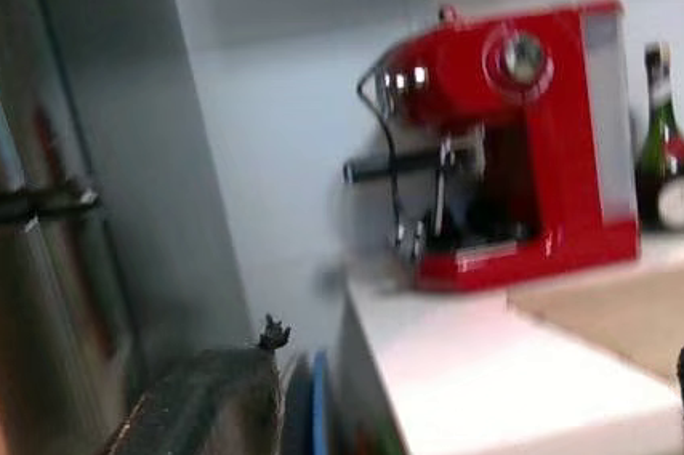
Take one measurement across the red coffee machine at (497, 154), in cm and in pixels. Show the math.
Actual size: about 26.0 cm
Opposite edges: (487, 18), (508, 283)
Apparent size = sqrt((508 - 487)^2 + (283 - 18)^2) = 266 px
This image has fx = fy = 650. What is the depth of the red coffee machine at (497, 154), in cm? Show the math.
Distance = focal length * actual size / apparent size = 650 * 26.0 / 266 = 63.5 cm
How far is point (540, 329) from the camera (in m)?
0.503
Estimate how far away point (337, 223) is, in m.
0.852
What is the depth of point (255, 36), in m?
0.805
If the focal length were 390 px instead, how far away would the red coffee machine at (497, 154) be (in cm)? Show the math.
Distance = focal length * actual size / apparent size = 390 * 26.0 / 266 = 38.1 cm
